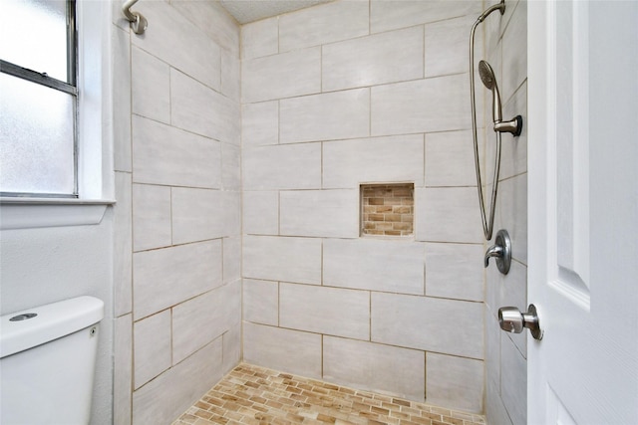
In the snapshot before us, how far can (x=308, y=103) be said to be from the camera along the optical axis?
1638 millimetres

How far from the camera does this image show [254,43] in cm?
176

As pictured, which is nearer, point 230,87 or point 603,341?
point 603,341

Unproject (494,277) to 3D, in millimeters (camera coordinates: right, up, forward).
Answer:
(746, -275, 1188)

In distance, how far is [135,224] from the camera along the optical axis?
1146 millimetres

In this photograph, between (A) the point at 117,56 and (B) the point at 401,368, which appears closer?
(A) the point at 117,56

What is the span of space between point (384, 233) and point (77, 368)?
137cm

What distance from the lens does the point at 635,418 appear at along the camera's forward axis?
0.88 ft

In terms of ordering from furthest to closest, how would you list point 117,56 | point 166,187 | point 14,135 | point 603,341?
1. point 166,187
2. point 117,56
3. point 14,135
4. point 603,341

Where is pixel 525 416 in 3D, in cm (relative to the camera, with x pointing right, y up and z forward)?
(61, -60, 83)

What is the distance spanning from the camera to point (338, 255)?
1.60 metres

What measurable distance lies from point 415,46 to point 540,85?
1.13m

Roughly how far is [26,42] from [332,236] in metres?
1.42

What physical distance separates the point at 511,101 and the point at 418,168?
0.53 meters

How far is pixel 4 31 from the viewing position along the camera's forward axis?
0.85 metres

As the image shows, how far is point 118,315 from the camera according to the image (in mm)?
1074

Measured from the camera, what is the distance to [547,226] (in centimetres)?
48

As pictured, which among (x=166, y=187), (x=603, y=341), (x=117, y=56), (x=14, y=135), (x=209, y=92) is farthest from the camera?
(x=209, y=92)

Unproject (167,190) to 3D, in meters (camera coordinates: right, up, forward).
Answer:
(-0.70, 0.10, 1.30)

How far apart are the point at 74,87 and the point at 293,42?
1.12 meters

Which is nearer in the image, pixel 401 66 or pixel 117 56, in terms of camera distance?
pixel 117 56

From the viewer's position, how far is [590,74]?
0.35 metres

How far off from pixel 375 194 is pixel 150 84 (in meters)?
1.21
